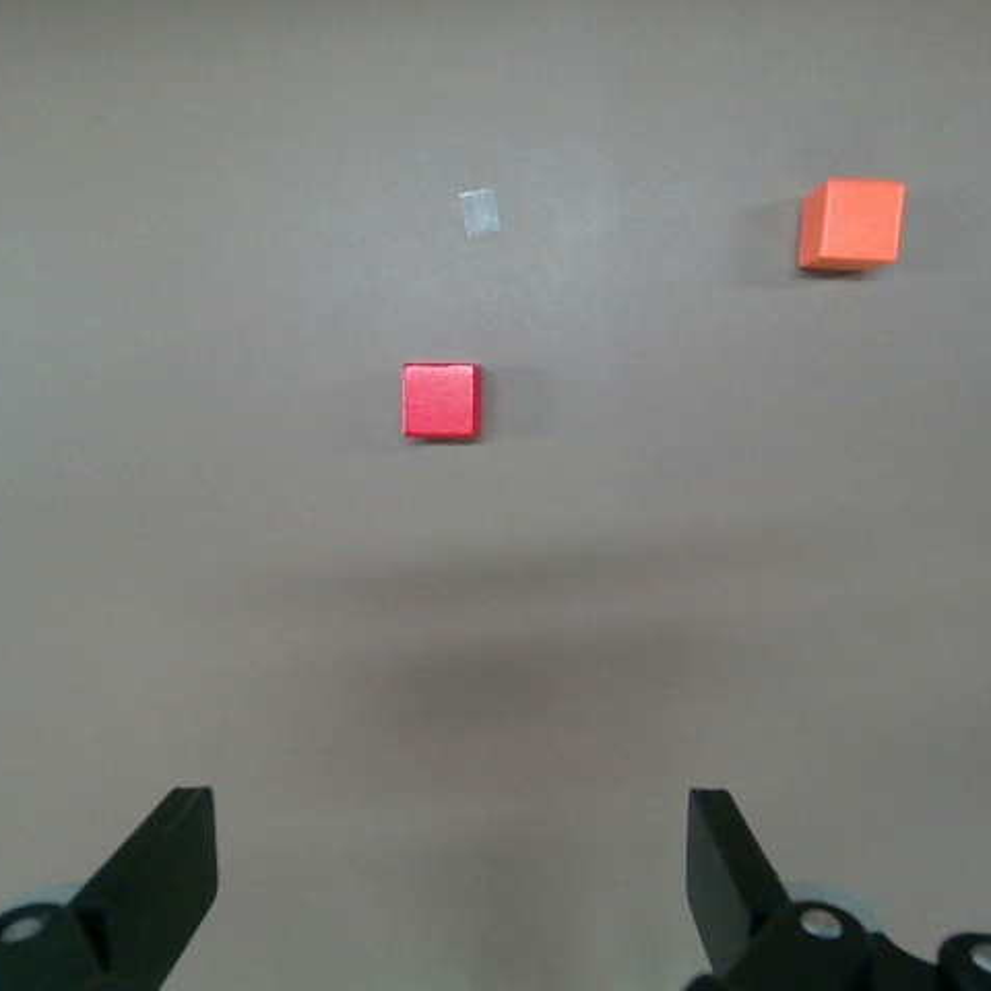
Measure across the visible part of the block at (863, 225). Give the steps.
Real size ≈ 6.1 cm
Endpoints: (802, 221), (901, 228)
Size in the image = √((901 - 802)² + (228 - 221)²) = 99 px
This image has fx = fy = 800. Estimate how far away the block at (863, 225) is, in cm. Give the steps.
Distance = focal length · real size / size in the image = 800 · 6.1 / 99 = 49.3 cm
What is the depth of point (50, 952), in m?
0.099
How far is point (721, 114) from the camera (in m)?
0.540
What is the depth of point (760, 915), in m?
0.113
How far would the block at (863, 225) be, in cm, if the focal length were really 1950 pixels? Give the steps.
Distance = focal length · real size / size in the image = 1950 · 6.1 / 99 = 120.2 cm
